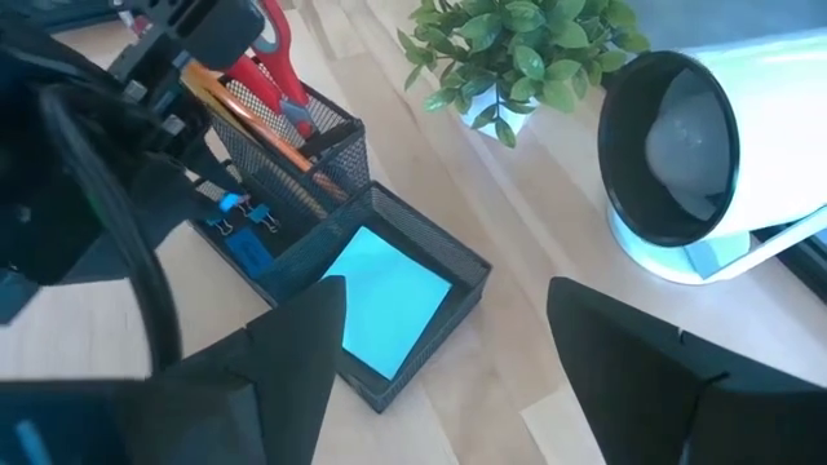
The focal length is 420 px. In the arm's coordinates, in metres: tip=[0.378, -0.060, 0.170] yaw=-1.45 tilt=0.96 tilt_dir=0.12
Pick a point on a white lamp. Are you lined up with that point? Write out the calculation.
White lamp: pixel (704, 142)
Where the gripper would land, going straight down: (430, 426)
Error right in the picture ≈ 0.149 m
Error up in the picture ≈ 0.122 m
Picture right, in the arm's axes = (cos(yaw), sin(yaw)) = (cos(-1.45), sin(-1.45)) = (0.121, -0.993)
Picture up, in the arm's axes = (-sin(yaw), cos(yaw)) = (0.993, 0.121)
Move = error right × picture right + error up × picture up = 0.149 × (0.121, -0.993) + 0.122 × (0.993, 0.121) = (0.139, -0.133) m
New position = tip + move = (0.378, -0.060) + (0.139, -0.133) = (0.517, -0.193) m
Length of the move = √(0.139² + (-0.133)²) = 0.192 m
Lined up (within 0.02 m)? 0.192 ≥ 0.02, so no
